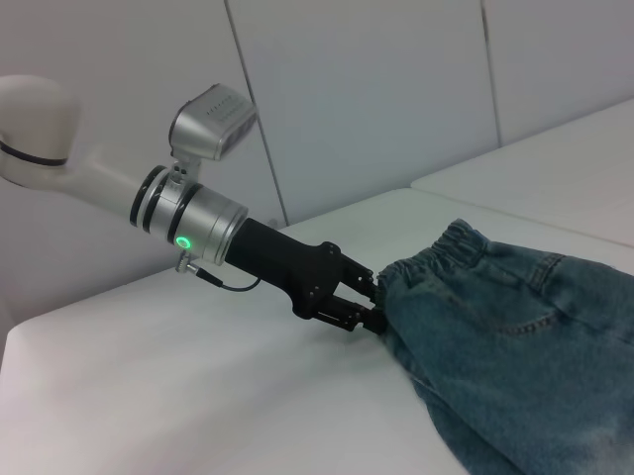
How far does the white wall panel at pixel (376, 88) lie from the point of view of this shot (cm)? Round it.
About 88cm
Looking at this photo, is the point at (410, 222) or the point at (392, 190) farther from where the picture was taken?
The point at (392, 190)
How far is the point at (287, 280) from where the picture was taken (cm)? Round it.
About 48cm
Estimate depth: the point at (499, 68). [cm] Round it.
About 95cm
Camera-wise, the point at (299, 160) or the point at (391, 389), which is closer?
The point at (391, 389)
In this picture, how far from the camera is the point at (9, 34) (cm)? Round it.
About 69cm
